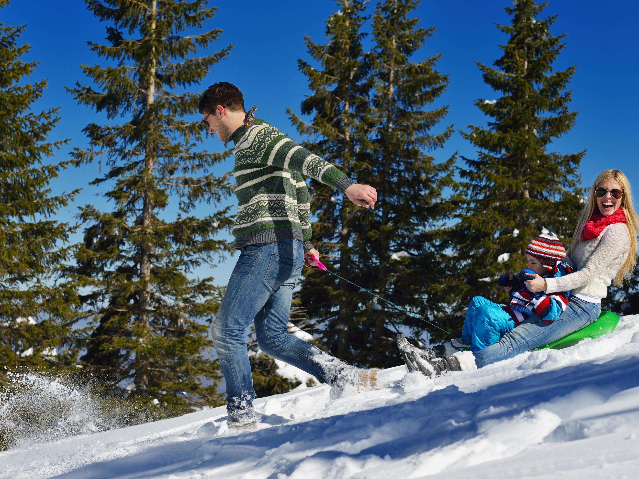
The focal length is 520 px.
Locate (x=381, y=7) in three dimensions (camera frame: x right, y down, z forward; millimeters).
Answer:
(2145, -8021, 18231)

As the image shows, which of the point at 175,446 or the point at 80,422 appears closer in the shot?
the point at 175,446

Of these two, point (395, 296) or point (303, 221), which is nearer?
point (303, 221)

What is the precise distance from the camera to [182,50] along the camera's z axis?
554 inches

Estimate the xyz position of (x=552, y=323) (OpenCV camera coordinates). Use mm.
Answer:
(1606, 581, 3662)

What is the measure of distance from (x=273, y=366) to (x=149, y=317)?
3.85 metres

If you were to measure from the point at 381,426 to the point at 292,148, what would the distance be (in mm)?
1436

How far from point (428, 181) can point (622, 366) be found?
15.9m

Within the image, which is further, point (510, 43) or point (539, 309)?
point (510, 43)

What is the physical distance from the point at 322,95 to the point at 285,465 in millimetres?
17324

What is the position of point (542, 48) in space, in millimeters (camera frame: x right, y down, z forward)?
(6370, -5483, 15187)

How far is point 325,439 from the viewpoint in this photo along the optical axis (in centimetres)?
177

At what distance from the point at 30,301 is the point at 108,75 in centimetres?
605

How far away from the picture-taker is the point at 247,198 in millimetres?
2804

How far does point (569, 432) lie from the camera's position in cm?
136

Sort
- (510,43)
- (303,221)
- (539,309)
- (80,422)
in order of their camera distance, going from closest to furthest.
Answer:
(303,221) < (539,309) < (80,422) < (510,43)

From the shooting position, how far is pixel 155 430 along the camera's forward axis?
11.0ft

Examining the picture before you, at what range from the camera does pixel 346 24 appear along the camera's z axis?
1859cm

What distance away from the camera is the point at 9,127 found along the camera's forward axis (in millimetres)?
11057

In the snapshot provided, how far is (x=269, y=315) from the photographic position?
2850 millimetres

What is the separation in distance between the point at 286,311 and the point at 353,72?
1595cm

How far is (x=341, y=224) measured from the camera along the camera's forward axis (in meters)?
17.5

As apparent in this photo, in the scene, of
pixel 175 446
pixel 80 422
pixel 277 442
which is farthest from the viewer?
pixel 80 422
